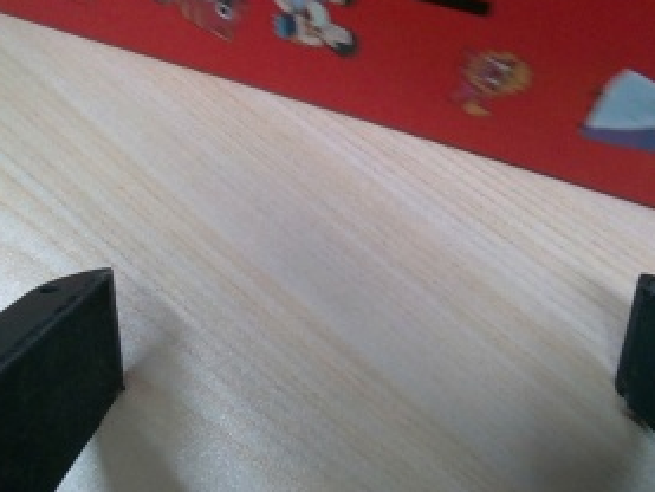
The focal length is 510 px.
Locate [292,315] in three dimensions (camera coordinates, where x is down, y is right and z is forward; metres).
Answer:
(0.014, -0.007, 0.101)

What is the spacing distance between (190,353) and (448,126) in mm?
74

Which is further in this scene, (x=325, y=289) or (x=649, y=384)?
(x=325, y=289)

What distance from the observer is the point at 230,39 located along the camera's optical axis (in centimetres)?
11.9

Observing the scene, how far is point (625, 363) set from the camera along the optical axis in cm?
8.6

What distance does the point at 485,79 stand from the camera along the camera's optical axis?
104mm

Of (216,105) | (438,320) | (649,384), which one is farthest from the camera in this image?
(216,105)

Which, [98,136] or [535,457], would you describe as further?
[98,136]

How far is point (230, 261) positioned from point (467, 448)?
57mm

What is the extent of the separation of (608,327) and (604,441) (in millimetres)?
22

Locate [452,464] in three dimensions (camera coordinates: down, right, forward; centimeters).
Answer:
(3.8, 2.2, 8.9)

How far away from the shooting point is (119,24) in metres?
0.127

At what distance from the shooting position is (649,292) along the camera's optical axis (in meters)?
0.078

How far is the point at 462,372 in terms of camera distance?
9.7 cm

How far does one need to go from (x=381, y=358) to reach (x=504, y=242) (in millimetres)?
37

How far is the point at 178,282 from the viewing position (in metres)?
0.104

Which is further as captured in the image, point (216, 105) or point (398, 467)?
point (216, 105)

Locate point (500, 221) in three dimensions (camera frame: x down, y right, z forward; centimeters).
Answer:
(-0.5, 3.7, 11.2)

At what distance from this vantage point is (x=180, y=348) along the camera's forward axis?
97 millimetres

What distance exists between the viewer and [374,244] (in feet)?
0.357

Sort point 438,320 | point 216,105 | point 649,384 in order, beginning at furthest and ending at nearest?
point 216,105, point 438,320, point 649,384

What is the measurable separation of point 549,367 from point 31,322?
0.286 ft
